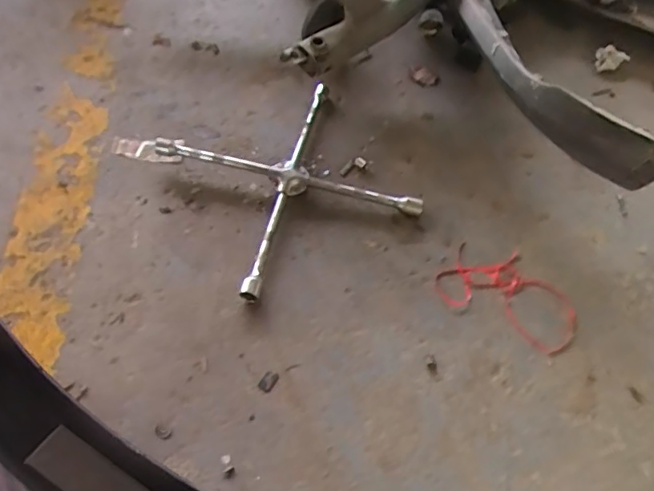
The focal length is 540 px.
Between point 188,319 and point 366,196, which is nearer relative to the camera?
point 188,319

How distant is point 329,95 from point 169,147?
30.7 cm

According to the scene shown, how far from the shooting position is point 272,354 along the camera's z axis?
75.5 centimetres

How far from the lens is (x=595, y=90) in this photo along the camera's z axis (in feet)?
3.61

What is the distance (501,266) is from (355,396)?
1.036 feet

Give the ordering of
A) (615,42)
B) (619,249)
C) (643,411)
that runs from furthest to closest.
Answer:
(615,42) → (619,249) → (643,411)

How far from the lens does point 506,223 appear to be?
2.981 ft

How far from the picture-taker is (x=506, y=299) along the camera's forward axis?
2.731 feet

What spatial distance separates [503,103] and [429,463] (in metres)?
0.68

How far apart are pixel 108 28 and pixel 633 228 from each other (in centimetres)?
101.6

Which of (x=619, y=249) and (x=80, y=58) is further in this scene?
(x=80, y=58)

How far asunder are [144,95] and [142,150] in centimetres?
14.4

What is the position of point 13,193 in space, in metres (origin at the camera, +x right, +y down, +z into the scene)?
(-0.492, -0.081, 0.853)

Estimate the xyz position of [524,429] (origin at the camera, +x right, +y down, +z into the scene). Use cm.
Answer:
(26.9, 25.0, 73.9)

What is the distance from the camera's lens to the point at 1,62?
99.6 centimetres

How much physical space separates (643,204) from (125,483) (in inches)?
36.89

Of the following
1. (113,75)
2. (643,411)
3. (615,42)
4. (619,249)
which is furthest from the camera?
(615,42)

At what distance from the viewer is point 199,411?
0.69m

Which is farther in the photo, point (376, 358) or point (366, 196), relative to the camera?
point (366, 196)

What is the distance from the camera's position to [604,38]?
1172 mm

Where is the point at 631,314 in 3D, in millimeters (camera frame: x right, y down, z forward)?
(465, 105, 829)

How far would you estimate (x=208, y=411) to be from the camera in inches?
27.05

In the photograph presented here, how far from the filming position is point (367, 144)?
0.95m
